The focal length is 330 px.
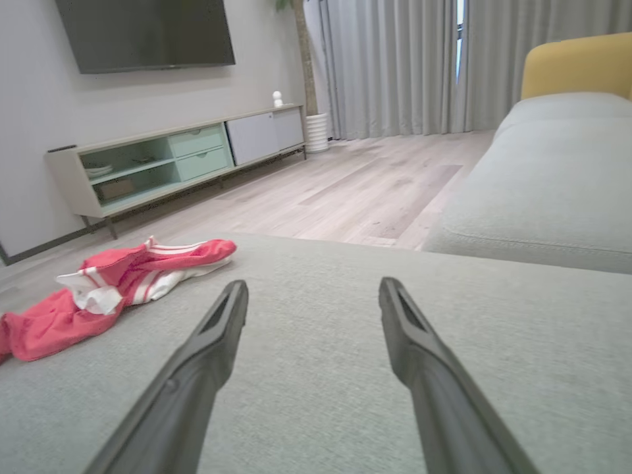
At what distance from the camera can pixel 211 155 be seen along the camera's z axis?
2.261 metres

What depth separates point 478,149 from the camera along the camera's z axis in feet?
8.232

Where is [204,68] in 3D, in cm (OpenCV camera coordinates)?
(-85.0, -128.2, 254.3)

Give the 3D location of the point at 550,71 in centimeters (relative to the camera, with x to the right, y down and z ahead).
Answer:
(151.0, -106.6, 215.7)

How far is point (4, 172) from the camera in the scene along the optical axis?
1635mm

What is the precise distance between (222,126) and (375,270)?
2.213 m

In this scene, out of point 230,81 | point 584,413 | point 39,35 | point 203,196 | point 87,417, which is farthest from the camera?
point 230,81

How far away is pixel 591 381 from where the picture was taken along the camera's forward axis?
0.198 metres

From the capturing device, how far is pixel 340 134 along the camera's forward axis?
3988 millimetres

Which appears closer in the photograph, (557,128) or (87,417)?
(87,417)

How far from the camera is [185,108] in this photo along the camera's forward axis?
2456 millimetres

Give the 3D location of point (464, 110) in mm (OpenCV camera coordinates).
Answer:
(1419, -1209, 3224)

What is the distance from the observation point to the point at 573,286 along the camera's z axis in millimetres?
305

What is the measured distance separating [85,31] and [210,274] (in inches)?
83.86

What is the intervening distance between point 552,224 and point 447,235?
149 mm

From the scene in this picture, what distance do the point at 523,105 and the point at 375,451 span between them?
7.181 ft

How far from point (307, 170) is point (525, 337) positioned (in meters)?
2.553

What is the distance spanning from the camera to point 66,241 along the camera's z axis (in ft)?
6.221

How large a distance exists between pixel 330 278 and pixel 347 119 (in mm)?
3792

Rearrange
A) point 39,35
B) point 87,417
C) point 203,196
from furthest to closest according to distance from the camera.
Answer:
point 203,196
point 39,35
point 87,417

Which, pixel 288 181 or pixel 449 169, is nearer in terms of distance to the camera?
pixel 449 169

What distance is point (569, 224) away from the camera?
482 mm

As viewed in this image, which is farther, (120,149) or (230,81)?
(230,81)
